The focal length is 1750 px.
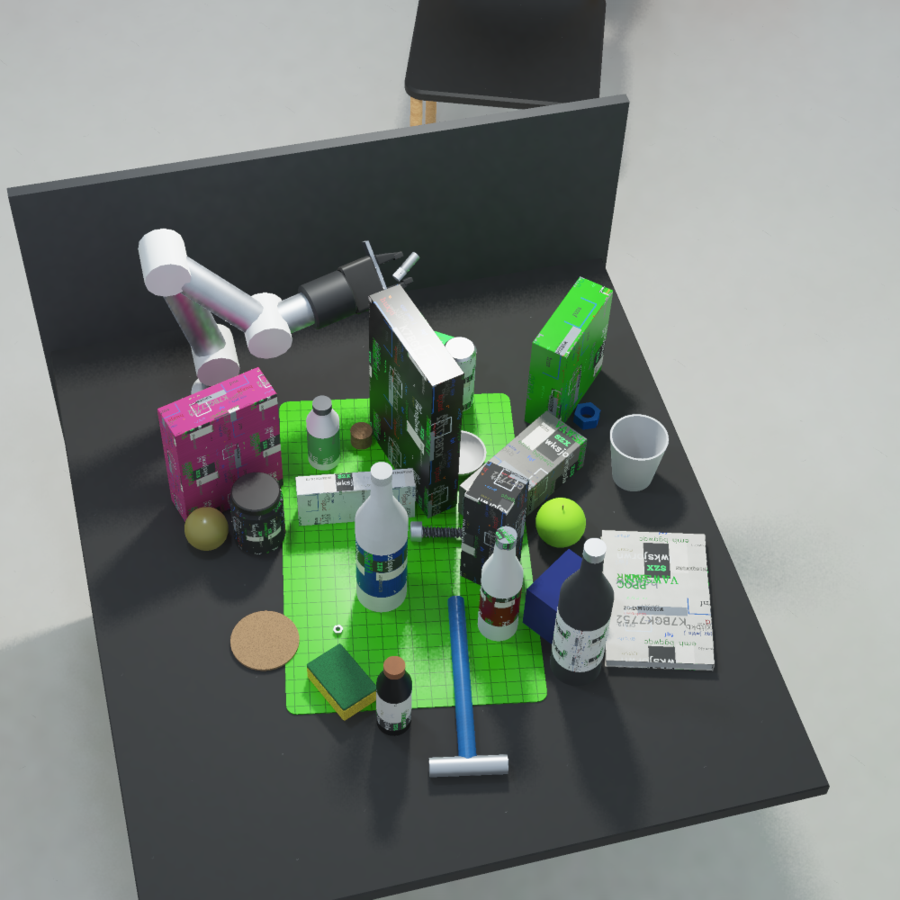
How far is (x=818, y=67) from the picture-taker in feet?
15.486

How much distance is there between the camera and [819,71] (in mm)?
4709

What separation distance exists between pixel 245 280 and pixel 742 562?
53.33 inches

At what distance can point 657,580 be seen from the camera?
2657mm

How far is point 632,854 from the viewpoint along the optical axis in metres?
3.293

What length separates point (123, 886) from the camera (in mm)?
3223

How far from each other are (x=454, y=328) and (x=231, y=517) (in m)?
0.568

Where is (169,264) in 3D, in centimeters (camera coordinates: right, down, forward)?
(-40.7, -27.0, 254.1)

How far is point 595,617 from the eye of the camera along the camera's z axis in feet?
7.927

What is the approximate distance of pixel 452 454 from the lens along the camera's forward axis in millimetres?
2635

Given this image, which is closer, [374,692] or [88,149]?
[374,692]

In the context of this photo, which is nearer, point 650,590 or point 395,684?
point 395,684

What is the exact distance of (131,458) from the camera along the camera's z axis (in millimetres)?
2791

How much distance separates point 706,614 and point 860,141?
90.15 inches

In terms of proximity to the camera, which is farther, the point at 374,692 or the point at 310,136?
the point at 310,136

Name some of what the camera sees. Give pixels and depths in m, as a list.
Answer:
- book [658, 601]: 2.633 m

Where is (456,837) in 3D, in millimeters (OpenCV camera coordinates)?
(9, 533, 2406)

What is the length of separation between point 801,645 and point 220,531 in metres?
1.450
